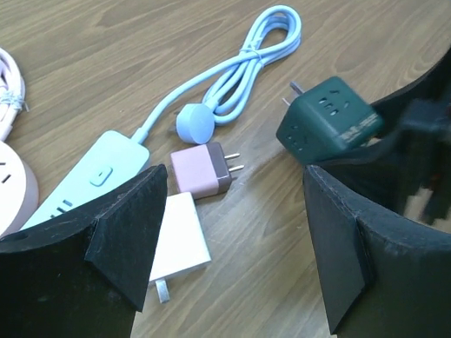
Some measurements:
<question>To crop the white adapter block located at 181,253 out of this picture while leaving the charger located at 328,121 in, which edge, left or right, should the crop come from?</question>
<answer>left</answer>
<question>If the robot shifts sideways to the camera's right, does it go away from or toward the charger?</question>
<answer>toward</answer>
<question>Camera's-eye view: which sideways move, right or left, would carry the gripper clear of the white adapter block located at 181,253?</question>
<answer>right</answer>
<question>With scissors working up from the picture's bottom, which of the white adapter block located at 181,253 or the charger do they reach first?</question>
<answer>the white adapter block</answer>
